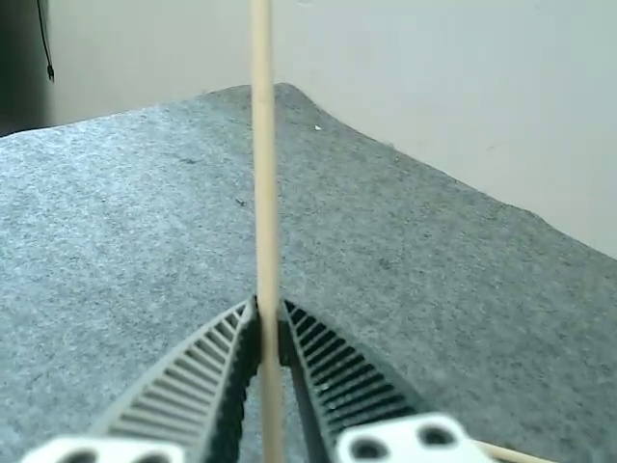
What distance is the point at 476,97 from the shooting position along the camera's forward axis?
41.6 cm

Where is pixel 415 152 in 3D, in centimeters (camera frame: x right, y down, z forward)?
(10.9, -8.3, 44.0)

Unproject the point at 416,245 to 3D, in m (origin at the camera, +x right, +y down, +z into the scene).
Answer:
(0.080, 0.008, 0.318)

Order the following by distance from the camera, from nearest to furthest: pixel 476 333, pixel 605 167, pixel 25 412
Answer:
pixel 25 412 → pixel 476 333 → pixel 605 167

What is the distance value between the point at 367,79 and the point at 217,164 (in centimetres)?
21.3

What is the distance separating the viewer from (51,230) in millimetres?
265

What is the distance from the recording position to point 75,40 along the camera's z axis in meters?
0.745

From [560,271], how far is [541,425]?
0.463ft

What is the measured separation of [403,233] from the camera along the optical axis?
0.325 metres

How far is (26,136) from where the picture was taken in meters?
0.328

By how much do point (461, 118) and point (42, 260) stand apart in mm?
367

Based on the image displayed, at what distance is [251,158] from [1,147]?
7.11 inches

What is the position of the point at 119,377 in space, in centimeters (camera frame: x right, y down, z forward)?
(-8.9, 6.7, 20.5)

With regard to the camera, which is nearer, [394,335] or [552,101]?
[394,335]

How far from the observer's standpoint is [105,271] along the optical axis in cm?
25.0

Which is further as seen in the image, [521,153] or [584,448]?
[521,153]

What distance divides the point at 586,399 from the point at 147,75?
2.260 feet

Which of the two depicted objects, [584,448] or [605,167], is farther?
[605,167]

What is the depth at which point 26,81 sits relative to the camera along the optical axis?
0.880 meters

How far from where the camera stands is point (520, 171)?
39.3 centimetres

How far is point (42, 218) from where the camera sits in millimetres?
271

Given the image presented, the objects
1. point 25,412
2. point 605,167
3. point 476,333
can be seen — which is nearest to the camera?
point 25,412

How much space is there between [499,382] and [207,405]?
0.209 metres
